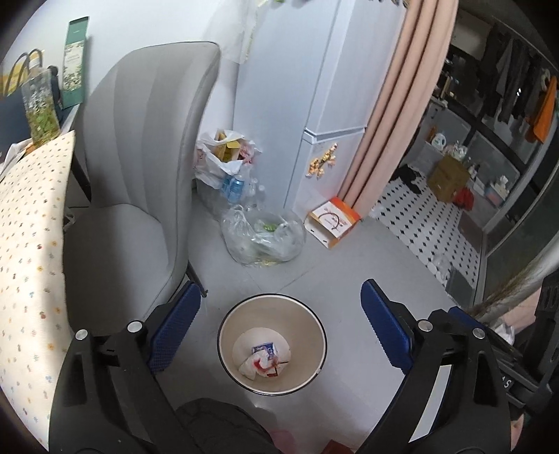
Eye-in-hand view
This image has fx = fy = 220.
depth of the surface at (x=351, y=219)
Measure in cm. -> 117.5 cm
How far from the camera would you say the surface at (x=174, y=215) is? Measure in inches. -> 14.4 in
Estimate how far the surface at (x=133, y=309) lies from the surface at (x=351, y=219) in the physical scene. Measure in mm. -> 1112 mm
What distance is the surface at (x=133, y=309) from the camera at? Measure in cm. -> 36.5 cm
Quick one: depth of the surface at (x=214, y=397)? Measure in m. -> 0.576 m
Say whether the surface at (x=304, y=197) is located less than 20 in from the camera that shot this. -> No
